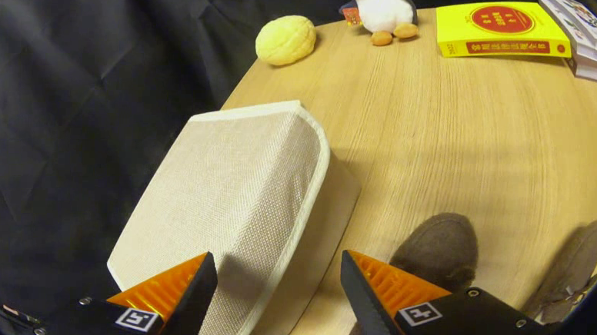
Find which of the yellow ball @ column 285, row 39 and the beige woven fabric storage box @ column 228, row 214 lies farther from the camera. yellow ball
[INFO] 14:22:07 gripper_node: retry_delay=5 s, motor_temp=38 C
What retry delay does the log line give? 5 s
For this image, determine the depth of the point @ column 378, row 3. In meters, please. 0.391
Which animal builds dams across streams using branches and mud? Beavers build dams across streams using branches and mud.
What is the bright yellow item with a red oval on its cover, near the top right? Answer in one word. Book
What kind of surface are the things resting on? They are resting on a light wood-grain tabletop.
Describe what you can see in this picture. A gripper with orange and black fingers is pointed at a scene with a large fabric-covered item in front of it. Farther back are a lumpy yellow object, part of a white plush toy with orange feet, and some books, while brown shoes are visible toward the lower right. Dark cloth fills the left side.
